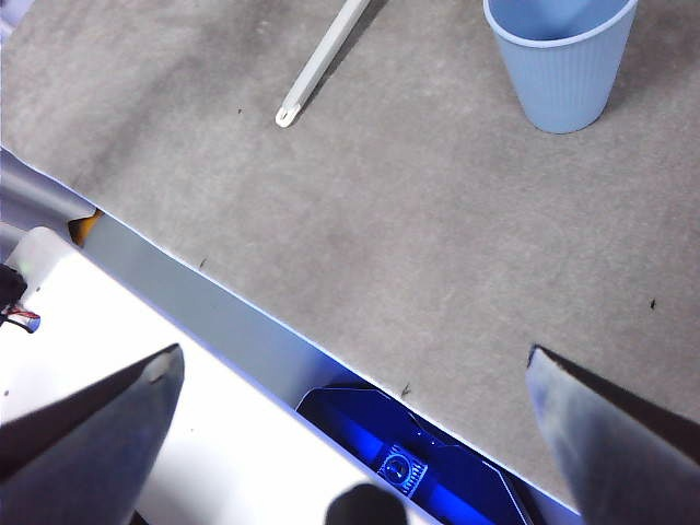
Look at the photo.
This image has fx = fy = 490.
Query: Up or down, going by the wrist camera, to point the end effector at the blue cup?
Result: Up
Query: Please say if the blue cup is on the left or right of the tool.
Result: Right
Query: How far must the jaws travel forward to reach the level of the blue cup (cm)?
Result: About 16.3 centimetres
